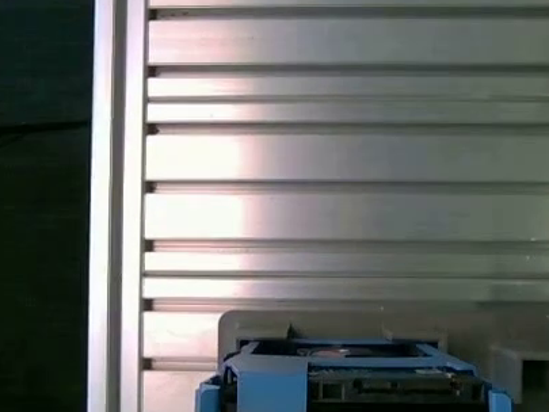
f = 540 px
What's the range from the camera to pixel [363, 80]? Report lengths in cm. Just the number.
36.9
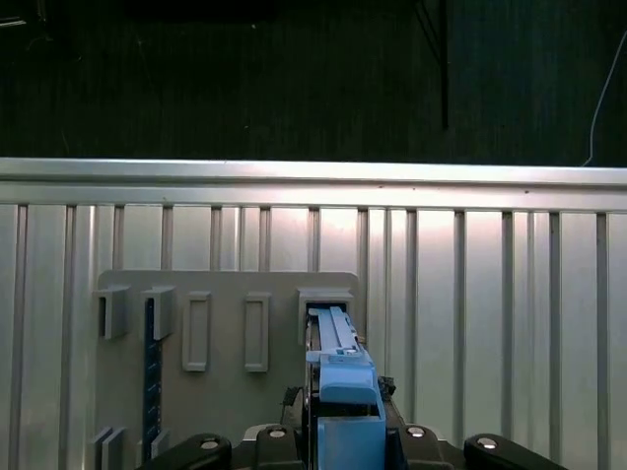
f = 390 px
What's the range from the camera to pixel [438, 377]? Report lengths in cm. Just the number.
31.4
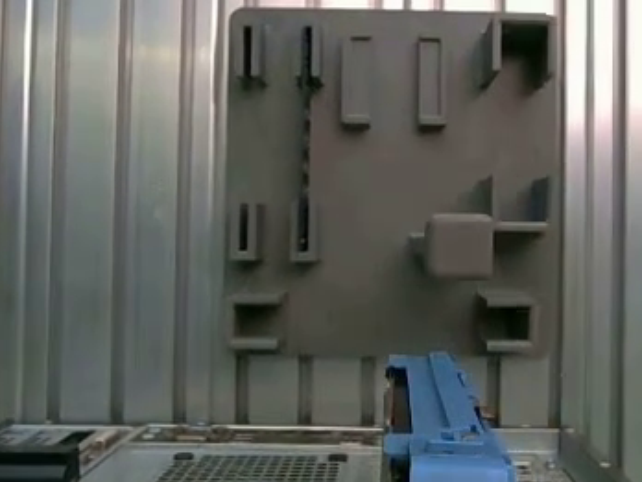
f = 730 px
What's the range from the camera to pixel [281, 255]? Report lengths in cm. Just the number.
45.9
